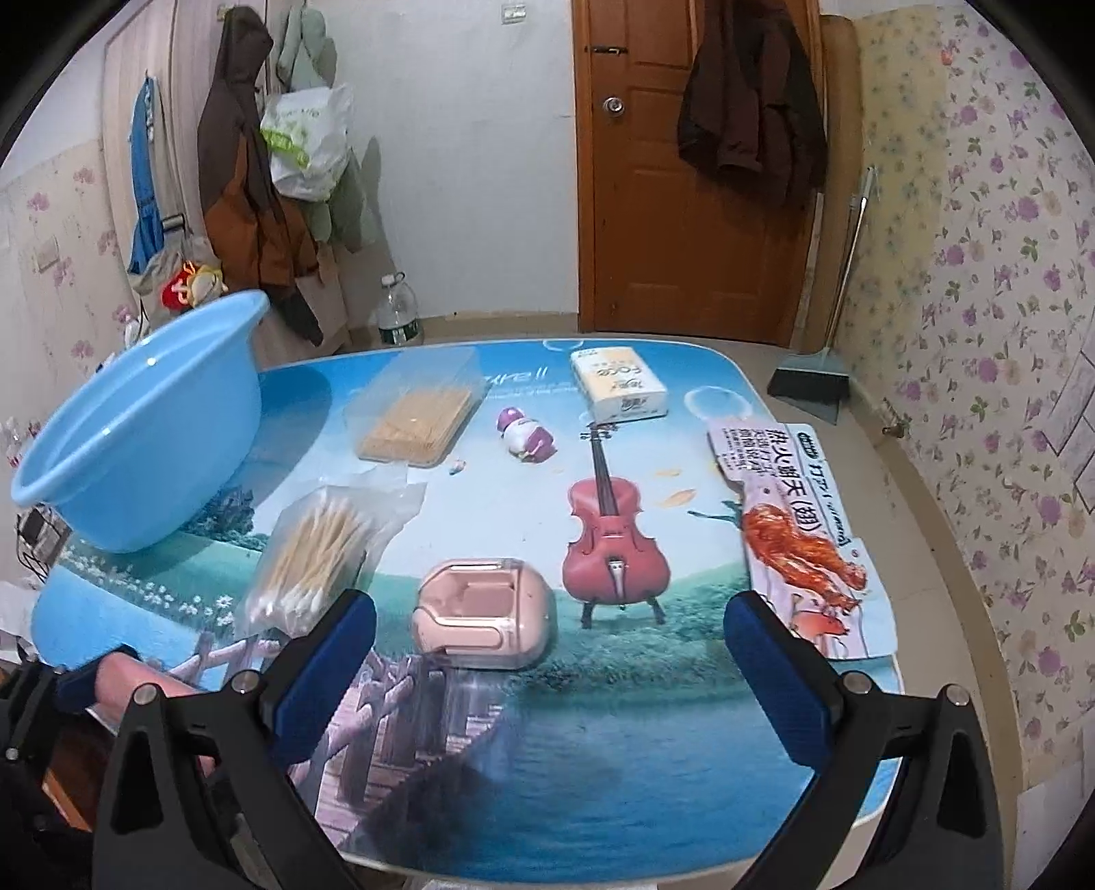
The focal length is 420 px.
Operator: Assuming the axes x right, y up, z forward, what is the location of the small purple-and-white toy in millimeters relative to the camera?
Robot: (-9, 14, 220)
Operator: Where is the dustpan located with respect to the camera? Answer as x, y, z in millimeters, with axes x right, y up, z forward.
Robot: (882, 291, 1161)
